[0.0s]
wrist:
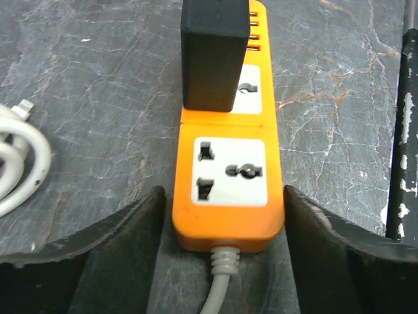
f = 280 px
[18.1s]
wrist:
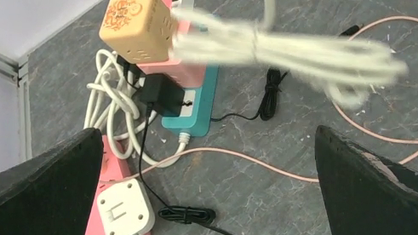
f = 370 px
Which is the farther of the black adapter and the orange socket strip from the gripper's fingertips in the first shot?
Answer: The black adapter.
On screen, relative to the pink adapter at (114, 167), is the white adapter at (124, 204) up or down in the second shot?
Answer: Down.
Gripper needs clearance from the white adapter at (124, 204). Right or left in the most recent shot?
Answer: Right.
